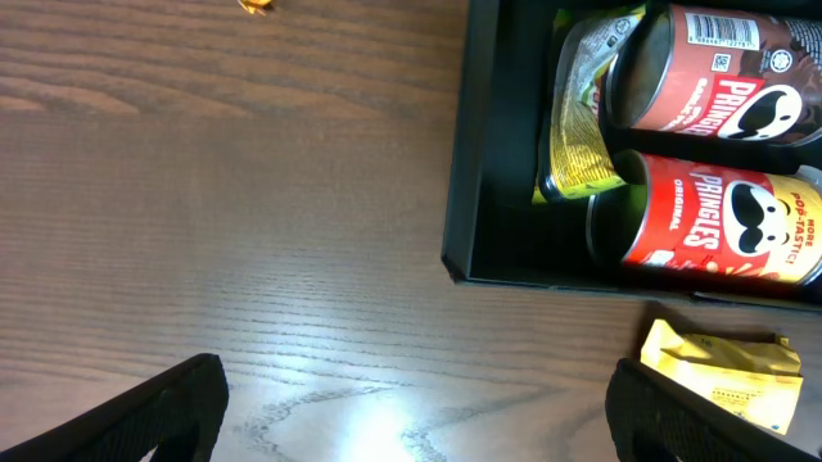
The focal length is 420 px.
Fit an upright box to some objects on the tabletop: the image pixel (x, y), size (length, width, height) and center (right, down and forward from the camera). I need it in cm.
1. yellow snack packet: [578, 163]; [10.6, 4.1, 4.9]; [10.1, -7.3, 25.0] cm

